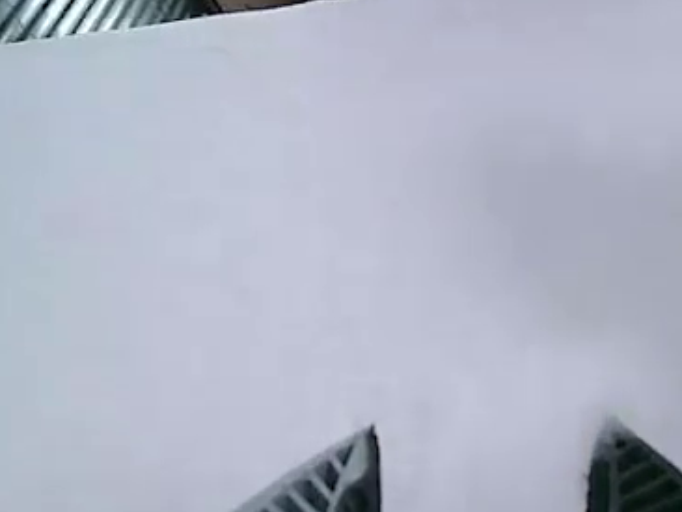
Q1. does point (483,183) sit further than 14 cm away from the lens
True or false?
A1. True.

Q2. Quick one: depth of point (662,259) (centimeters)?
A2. 29.1 cm.

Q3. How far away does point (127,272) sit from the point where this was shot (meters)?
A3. 0.368 m.

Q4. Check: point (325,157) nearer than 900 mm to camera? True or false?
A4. True.

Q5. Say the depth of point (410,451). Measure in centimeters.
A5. 26.6 cm.

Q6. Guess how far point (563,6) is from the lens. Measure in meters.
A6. 0.421 m.

